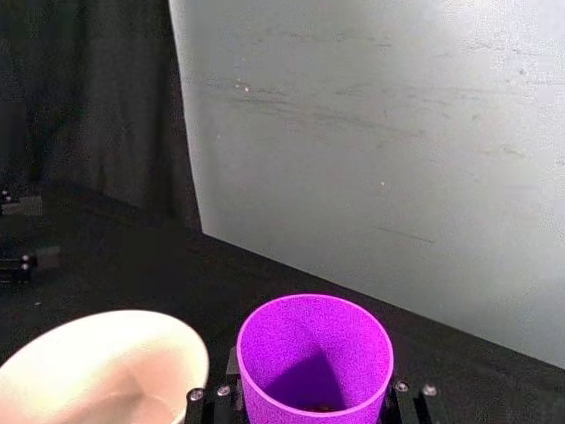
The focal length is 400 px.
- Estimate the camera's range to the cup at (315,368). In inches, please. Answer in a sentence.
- The depth of the cup at (315,368) is 6.4 inches.
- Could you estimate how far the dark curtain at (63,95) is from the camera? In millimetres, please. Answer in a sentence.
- From where the picture was taken, the dark curtain at (63,95) is about 811 millimetres away.
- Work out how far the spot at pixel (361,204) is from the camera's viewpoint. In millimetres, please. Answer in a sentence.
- The distance from the camera to the spot at pixel (361,204) is 773 millimetres.
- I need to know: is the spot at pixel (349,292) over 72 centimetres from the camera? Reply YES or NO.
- NO
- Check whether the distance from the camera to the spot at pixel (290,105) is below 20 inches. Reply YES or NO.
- NO
